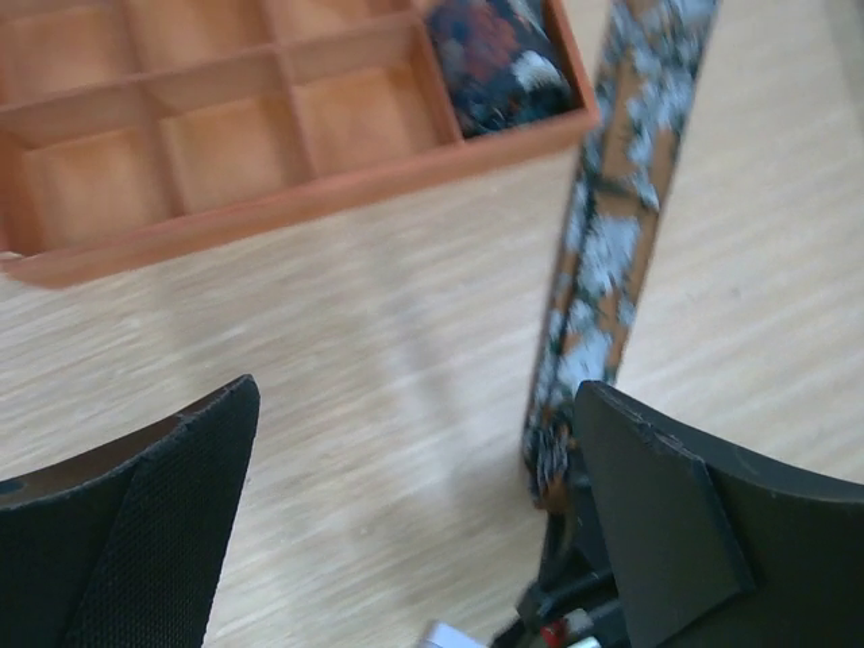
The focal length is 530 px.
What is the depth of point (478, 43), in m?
0.28
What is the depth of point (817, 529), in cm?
6.1
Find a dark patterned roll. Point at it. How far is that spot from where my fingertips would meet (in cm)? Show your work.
Where the fingertips would meet: at (421, 392), depth: about 14.9 cm
Dark patterned roll: at (505, 80), depth: about 27.7 cm
Forward = object depth - fingertip depth = 27.7 - 14.9 = 12.8 cm
Right of the fingertips: about 4.1 cm
Down from the fingertips: about -14.8 cm
Distance = sqrt(forward^2 + right^2 + down^2) = sqrt(12.8^2 + 4.1^2 + (-14.8)^2) = 20.0 cm
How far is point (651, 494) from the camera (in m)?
0.10
